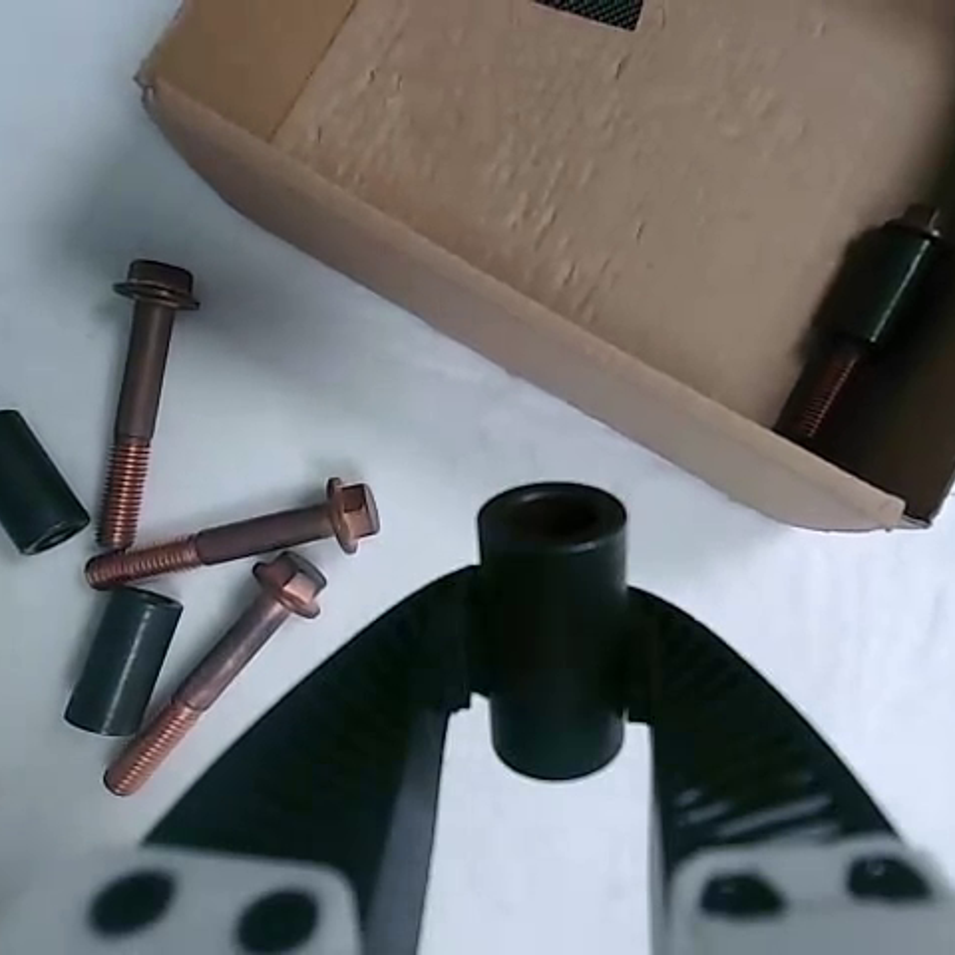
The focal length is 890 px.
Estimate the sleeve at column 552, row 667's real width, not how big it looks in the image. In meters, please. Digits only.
0.02
